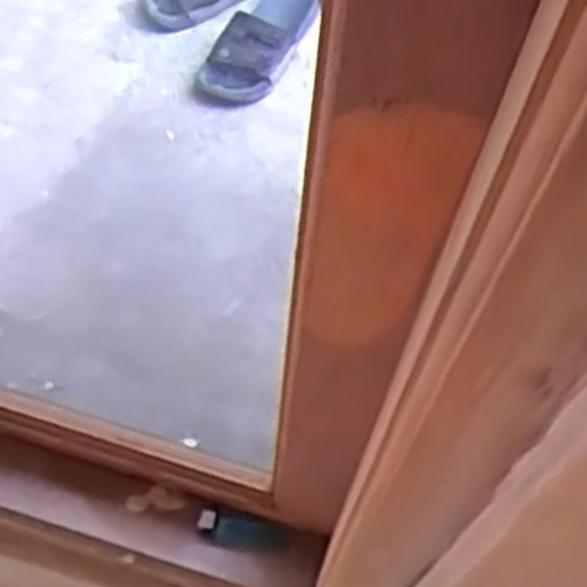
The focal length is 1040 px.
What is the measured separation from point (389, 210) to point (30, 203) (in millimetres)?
1241

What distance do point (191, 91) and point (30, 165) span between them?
0.268 metres

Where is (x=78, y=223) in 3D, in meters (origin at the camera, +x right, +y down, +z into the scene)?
(-0.299, -0.098, 1.467)

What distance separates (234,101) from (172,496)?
76.6 cm

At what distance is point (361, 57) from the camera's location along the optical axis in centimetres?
31.0

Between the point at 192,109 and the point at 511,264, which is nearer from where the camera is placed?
the point at 511,264

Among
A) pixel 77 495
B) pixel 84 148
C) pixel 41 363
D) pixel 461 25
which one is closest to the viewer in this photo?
pixel 461 25

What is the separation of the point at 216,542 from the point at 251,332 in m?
0.462

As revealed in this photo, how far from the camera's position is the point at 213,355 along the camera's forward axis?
139.2 centimetres

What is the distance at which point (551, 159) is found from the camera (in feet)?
0.688

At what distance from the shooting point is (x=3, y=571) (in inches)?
54.06

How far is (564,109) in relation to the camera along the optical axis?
0.197 metres

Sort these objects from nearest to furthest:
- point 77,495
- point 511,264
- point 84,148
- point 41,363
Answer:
point 511,264 < point 77,495 < point 41,363 < point 84,148

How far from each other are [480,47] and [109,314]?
1209 millimetres

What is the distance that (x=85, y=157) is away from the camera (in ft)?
5.145

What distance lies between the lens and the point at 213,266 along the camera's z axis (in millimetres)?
1412

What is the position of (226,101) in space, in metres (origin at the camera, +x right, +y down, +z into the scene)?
(-0.101, -0.289, 1.557)

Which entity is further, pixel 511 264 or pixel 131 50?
pixel 131 50

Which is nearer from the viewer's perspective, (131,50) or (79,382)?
(79,382)

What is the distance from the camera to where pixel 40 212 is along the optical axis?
4.959ft

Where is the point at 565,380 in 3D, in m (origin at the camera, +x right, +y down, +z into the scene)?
(0.078, 0.025, 0.298)

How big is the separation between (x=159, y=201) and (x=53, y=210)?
0.149 meters

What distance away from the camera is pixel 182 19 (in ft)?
5.318
